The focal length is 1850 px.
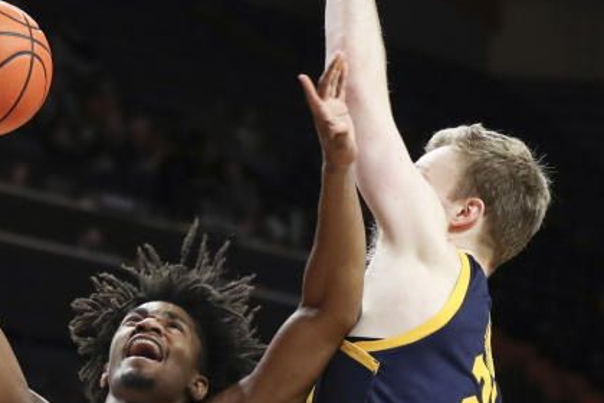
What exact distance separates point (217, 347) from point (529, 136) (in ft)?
66.8

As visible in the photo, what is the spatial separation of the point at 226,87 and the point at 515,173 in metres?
18.4

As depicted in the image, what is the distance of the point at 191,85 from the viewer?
22146 millimetres

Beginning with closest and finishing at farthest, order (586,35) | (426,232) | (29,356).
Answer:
(426,232), (29,356), (586,35)

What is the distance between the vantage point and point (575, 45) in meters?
27.4

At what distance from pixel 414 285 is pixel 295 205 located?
50.1 ft

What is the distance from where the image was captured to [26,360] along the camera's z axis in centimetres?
1420

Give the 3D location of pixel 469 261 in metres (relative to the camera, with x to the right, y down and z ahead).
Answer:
(0.39, 0.14, 4.34)

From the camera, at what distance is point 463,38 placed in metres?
26.9

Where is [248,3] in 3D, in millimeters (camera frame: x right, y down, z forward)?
(-718, -2620, 24697)

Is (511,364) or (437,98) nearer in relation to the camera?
(511,364)

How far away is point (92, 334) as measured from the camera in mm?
5463

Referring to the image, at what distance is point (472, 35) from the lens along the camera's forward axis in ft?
88.6

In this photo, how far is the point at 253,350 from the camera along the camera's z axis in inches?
202

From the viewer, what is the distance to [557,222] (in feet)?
75.6

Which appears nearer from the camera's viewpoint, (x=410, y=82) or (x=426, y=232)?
(x=426, y=232)

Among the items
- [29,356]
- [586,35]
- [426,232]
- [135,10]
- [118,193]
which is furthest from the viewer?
[586,35]

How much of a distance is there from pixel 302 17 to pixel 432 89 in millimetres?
1984

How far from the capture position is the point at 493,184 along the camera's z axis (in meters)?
4.45

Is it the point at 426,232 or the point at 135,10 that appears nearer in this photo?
the point at 426,232

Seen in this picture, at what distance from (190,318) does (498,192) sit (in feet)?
3.39

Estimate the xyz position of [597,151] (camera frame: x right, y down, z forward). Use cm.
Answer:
(409, -68, 2608)

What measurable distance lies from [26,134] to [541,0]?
11.6 meters
